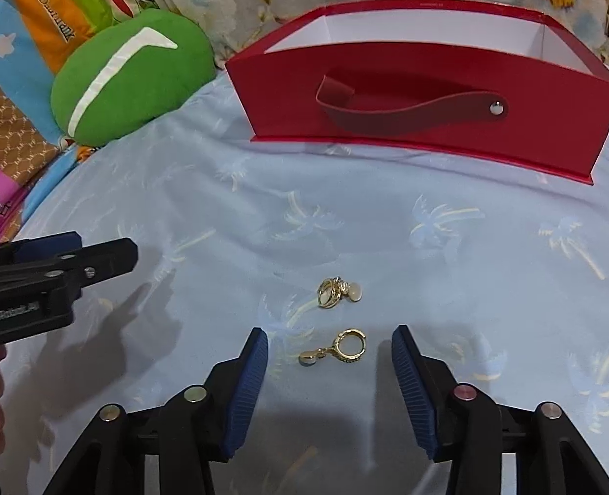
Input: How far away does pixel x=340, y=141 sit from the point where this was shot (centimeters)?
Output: 25.3 cm
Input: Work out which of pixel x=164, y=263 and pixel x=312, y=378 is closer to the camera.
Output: pixel x=312, y=378
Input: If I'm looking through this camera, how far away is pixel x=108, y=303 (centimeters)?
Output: 18.6 cm
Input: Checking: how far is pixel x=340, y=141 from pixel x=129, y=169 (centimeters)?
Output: 27.6 cm
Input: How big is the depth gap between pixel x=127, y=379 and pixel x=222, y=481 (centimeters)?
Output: 4.3 cm
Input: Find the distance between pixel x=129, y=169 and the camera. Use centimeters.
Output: 34.3 cm
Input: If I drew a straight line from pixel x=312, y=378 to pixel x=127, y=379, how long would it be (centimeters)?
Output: 10.9 cm
